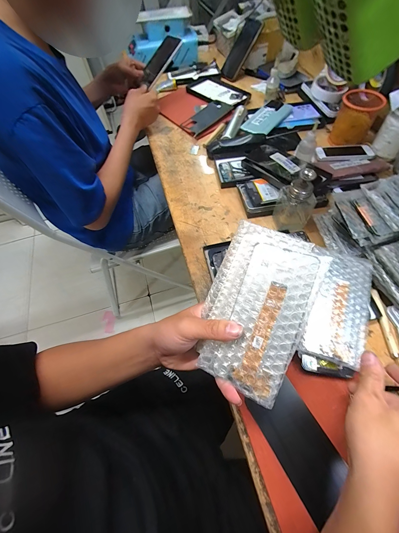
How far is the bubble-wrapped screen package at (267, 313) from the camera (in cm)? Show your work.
Edges: (305, 241), (241, 393)
Actual span ≈ 18.6 cm
Span in the image = √((305 − 241)² + (393 − 241)²) = 165 px
Focal length ≈ 240 px
Distance from the camera = focal length × actual span / span in the image = 240 × 18.6 / 165 = 27.1 cm
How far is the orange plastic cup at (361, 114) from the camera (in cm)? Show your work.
Edges: (369, 89), (335, 146)
Actual span ≈ 16.1 cm
Span in the image = √((369 − 335)² + (146 − 89)²) = 66 px
Distance from the camera = focal length × actual span / span in the image = 240 × 16.1 / 66 = 58.5 cm
